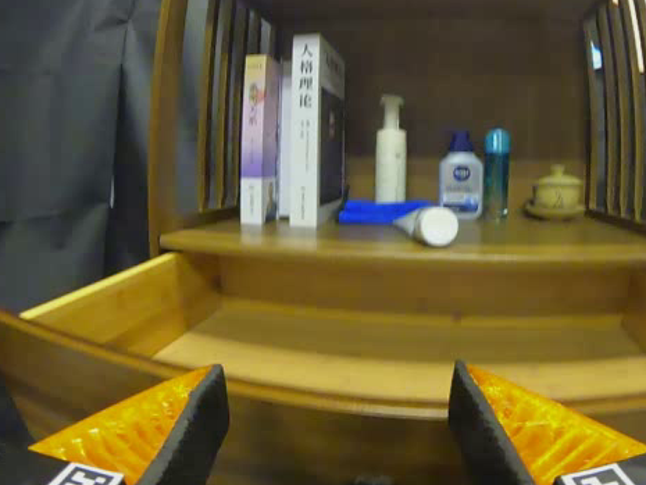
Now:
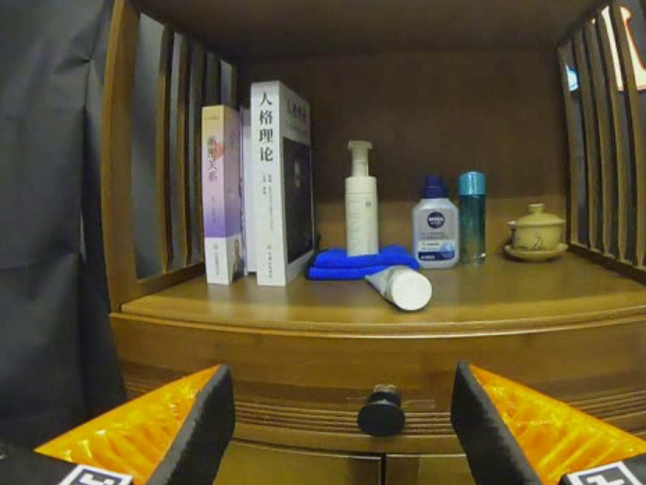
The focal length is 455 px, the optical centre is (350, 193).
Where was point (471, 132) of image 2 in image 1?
[498, 94]
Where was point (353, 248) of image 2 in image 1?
[382, 196]
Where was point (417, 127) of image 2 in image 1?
[447, 86]
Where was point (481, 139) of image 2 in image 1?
[507, 101]
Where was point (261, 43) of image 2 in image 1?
[300, 4]
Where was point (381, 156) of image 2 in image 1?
[412, 112]
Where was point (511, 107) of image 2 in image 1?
[537, 75]
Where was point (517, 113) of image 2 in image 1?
[542, 80]
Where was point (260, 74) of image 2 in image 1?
[300, 29]
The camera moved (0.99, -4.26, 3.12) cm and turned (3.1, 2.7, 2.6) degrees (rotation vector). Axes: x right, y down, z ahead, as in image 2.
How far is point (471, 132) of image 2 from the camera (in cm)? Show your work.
Same point in image 1: (498, 94)
Lens distortion: too large to triangulate
Estimated depth ≈ 68.6 cm
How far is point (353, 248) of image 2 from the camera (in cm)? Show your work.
Same point in image 1: (382, 196)
Lens distortion: too large to triangulate
Estimated depth ≈ 59.8 cm
